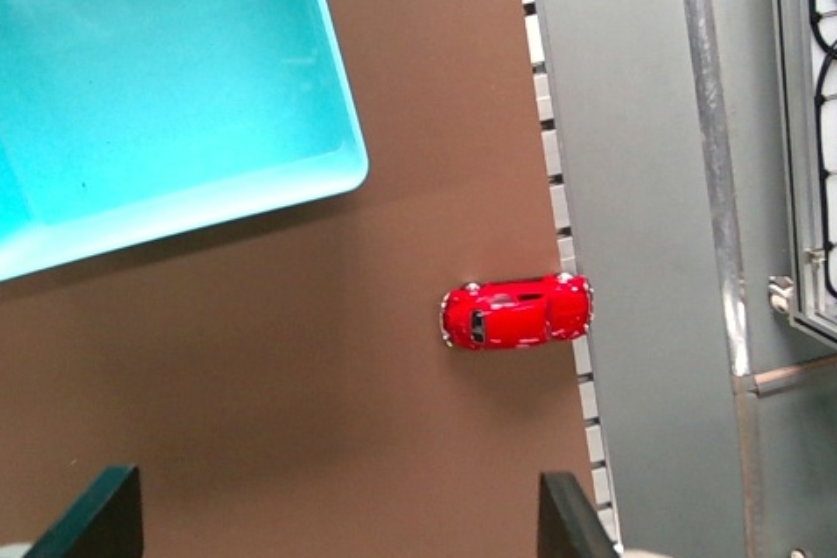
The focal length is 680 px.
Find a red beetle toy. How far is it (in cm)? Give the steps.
Pixel: (533, 312)
Edges: (442, 320), (590, 305)
Size in the image = sqrt((590 - 442)^2 + (320 - 305)^2) = 149 px
Real size ≈ 10.7 cm
Depth = focal length * real size / size in the image = 680 * 10.7 / 149 = 48.8 cm
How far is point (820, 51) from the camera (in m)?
1.140
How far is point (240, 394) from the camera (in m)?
0.507
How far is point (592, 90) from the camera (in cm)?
122.9
